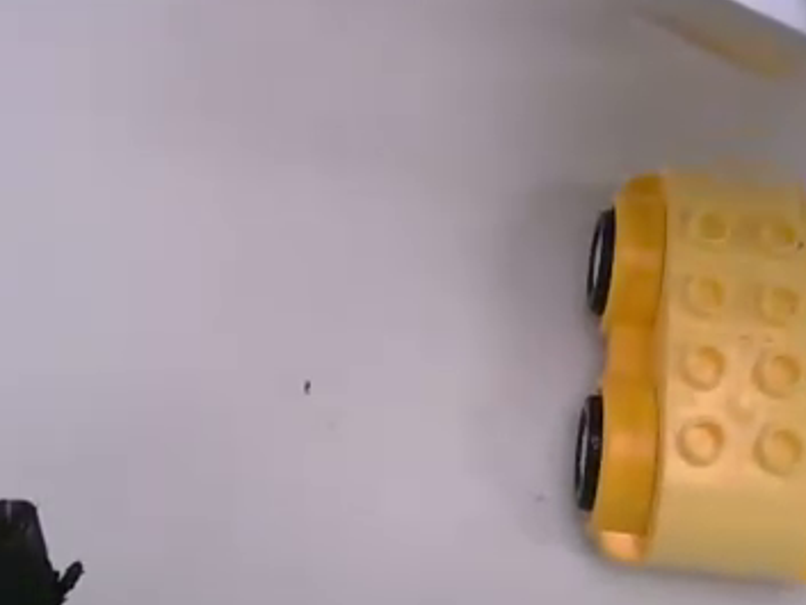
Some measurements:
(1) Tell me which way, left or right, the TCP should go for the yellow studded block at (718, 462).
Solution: Right.
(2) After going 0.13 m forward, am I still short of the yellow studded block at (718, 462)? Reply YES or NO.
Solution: NO.
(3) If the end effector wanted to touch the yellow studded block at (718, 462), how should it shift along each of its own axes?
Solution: 0.050 m right, 0.052 m down, 0.076 m forward.
